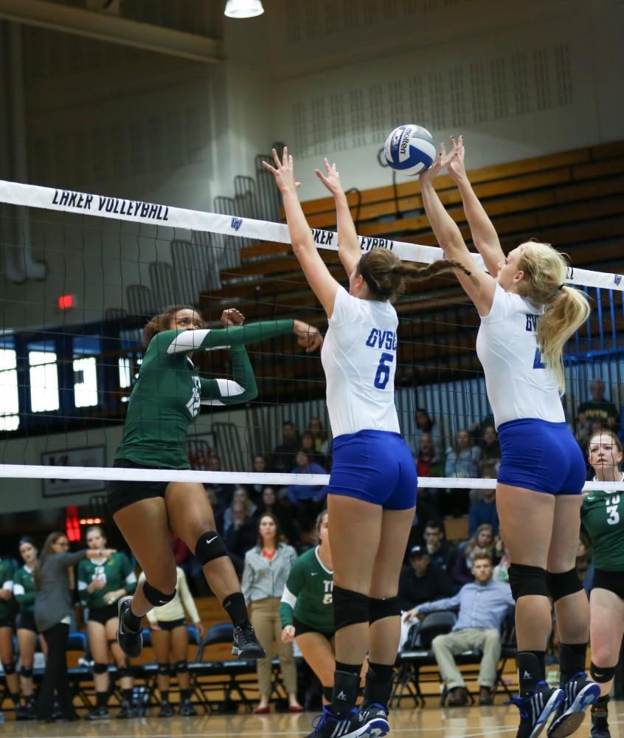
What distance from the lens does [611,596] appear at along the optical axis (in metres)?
6.84

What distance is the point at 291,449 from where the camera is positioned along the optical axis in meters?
15.2

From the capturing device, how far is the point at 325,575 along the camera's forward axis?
766 cm

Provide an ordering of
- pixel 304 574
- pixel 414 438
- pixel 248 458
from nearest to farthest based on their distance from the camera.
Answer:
1. pixel 304 574
2. pixel 414 438
3. pixel 248 458

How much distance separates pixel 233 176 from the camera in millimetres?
19641

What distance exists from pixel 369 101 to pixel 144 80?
4002 mm

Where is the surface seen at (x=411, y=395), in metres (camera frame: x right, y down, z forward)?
(1.05, 0.28, 12.25)

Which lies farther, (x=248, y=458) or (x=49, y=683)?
(x=248, y=458)

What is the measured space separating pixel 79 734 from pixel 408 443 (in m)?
6.30

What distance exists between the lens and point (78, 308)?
1873cm

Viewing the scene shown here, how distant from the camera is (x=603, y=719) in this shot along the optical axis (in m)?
6.66

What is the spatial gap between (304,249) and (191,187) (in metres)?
15.0

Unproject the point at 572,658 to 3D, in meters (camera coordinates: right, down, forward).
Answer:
(1.21, 1.34, 5.39)

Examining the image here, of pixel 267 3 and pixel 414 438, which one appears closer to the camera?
pixel 414 438

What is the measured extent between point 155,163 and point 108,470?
15.1 meters

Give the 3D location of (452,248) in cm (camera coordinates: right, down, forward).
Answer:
(68, -58, 559)

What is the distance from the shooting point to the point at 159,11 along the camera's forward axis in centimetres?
1964

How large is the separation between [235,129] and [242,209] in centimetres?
158

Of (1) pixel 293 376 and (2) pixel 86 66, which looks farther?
(2) pixel 86 66

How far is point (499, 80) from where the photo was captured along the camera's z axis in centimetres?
1833

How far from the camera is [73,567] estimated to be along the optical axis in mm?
16797

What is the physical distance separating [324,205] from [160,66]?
156 inches

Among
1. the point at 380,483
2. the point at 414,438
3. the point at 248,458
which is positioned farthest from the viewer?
the point at 248,458
